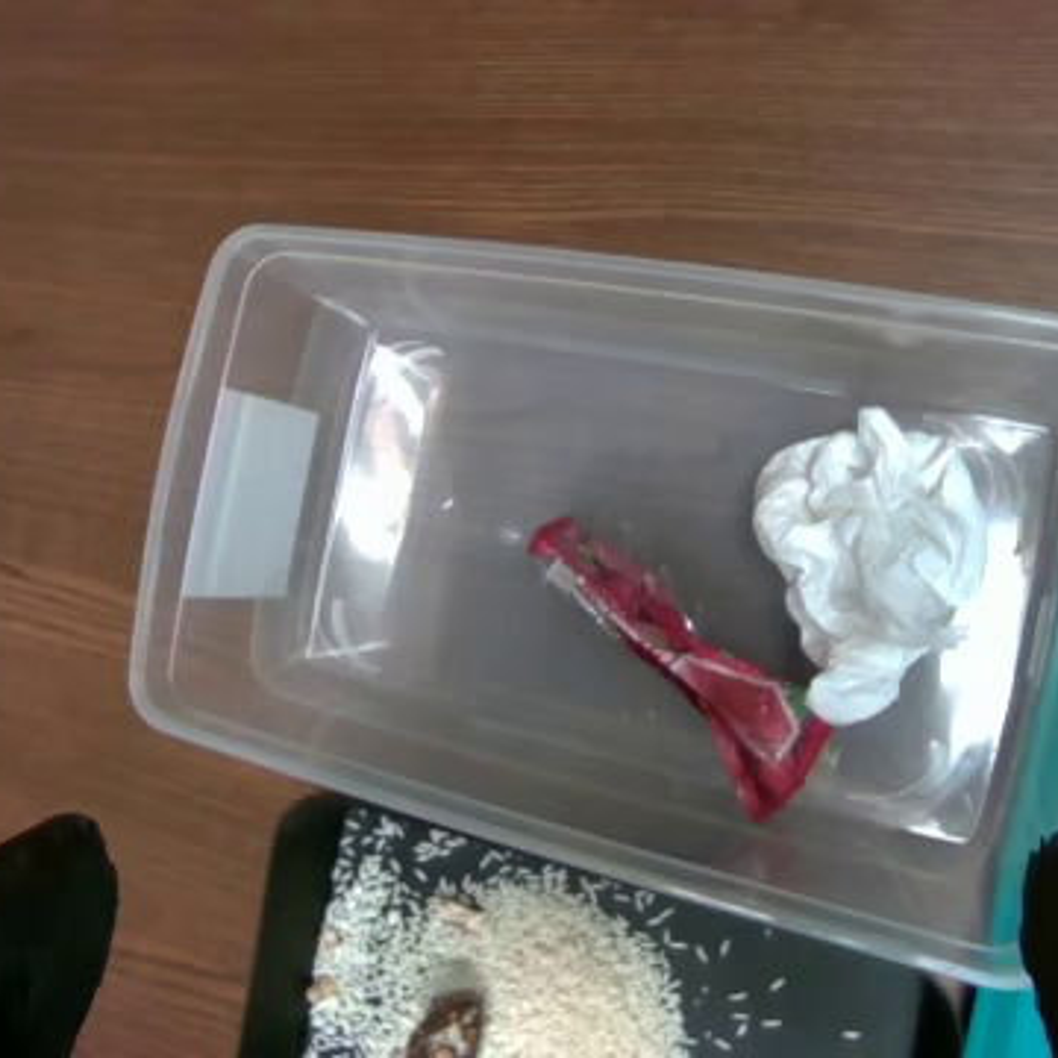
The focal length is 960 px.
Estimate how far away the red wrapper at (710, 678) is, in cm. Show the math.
Physical size: about 12.1 cm
Endpoints: (592, 538), (801, 785)
Size in pixels = sqrt((801 - 592)^2 + (785 - 538)^2) = 324 px
Depth = focal length * physical size / size in pixels = 960 * 12.1 / 324 = 35.9 cm
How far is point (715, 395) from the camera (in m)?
0.390
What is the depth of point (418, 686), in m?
0.423
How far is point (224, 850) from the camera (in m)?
0.454
